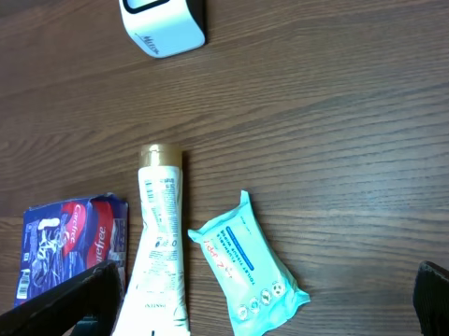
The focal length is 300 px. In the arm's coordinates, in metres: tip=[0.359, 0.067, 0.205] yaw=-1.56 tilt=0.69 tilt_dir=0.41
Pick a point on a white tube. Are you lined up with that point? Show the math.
White tube: pixel (152, 316)
Where the gripper would land if lowered vertically: (335, 244)
Offset right in the image ≈ -0.183 m
Offset up in the image ≈ -0.074 m
Image right, in the arm's axes = (cos(yaw), sin(yaw)) = (cos(-1.56), sin(-1.56)) = (0.011, -1.000)
Image up, in the arm's axes = (-sin(yaw), cos(yaw)) = (1.000, 0.011)
Move = offset right × image right + offset up × image up = -0.183 × (0.011, -1.000) + (-0.074) × (1.000, 0.011) = (-0.076, 0.182) m
Goal = tip + move = (0.359, 0.067) + (-0.076, 0.182) = (0.283, 0.249) m
Length of the move = √((-0.076)² + 0.182²) = 0.197 m
Lined up (within 0.02 m)? 0.197 ≥ 0.02, so no
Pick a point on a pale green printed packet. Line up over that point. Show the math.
Pale green printed packet: pixel (265, 295)
Where the gripper would land if lowered vertically: (335, 244)
Offset right in the image ≈ -0.062 m
Offset up in the image ≈ -0.045 m
Image right, in the arm's axes = (cos(yaw), sin(yaw)) = (cos(-1.56), sin(-1.56)) = (0.011, -1.000)
Image up, in the arm's axes = (-sin(yaw), cos(yaw)) = (1.000, 0.011)
Move = offset right × image right + offset up × image up = -0.062 × (0.011, -1.000) + (-0.045) × (1.000, 0.011) = (-0.046, 0.062) m
Goal = tip + move = (0.359, 0.067) + (-0.046, 0.062) = (0.313, 0.129) m
Length of the move = √((-0.046)² + 0.062²) = 0.077 m
Lined up before moving (within 0.02 m)? 0.077 ≥ 0.02, so no
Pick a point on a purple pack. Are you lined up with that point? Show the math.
Purple pack: pixel (74, 237)
Where the gripper would land if lowered vertically: (335, 244)
Offset right in the image ≈ -0.269 m
Offset up in the image ≈ 0.005 m
Image right, in the arm's axes = (cos(yaw), sin(yaw)) = (cos(-1.56), sin(-1.56)) = (0.011, -1.000)
Image up, in the arm's axes = (-sin(yaw), cos(yaw)) = (1.000, 0.011)
Move = offset right × image right + offset up × image up = -0.269 × (0.011, -1.000) + 0.005 × (1.000, 0.011) = (0.002, 0.269) m
Goal = tip + move = (0.359, 0.067) + (0.002, 0.269) = (0.361, 0.336) m
Length of the move = √(0.002² + 0.269²) = 0.269 m
Lined up (within 0.02 m)? 0.269 ≥ 0.02, so no
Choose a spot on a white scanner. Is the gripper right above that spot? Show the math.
White scanner: pixel (163, 22)
Where the gripper would land if lowered vertically: (335, 244)
Offset right in the image ≈ -0.181 m
Offset up in the image ≈ 0.251 m
Image right, in the arm's axes = (cos(yaw), sin(yaw)) = (cos(-1.56), sin(-1.56)) = (0.011, -1.000)
Image up, in the arm's axes = (-sin(yaw), cos(yaw)) = (1.000, 0.011)
Move = offset right × image right + offset up × image up = -0.181 × (0.011, -1.000) + 0.251 × (1.000, 0.011) = (0.249, 0.184) m
Goal = tip + move = (0.359, 0.067) + (0.249, 0.184) = (0.608, 0.251) m
Length of the move = √(0.249² + 0.184²) = 0.310 m
Lined up (within 0.02 m)? 0.310 ≥ 0.02, so no
